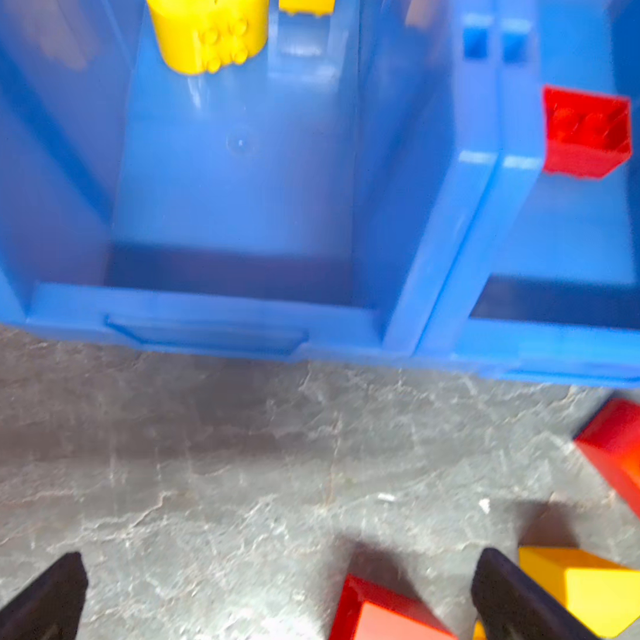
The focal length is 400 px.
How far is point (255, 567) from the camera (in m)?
0.181
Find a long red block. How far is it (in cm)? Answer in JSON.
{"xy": [632, 444], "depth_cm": 18.2}
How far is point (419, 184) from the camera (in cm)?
11.8
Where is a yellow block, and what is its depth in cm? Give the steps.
Position in the image: (211, 35)
Opposite edges: (157, 37), (267, 37)
Span in pixels = 267 - 157 = 110 px
Actual span: about 5.8 cm
Distance from the camera = focal length * actual span / span in pixels = 400 * 5.8 / 110 = 21.1 cm
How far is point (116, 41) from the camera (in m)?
0.192
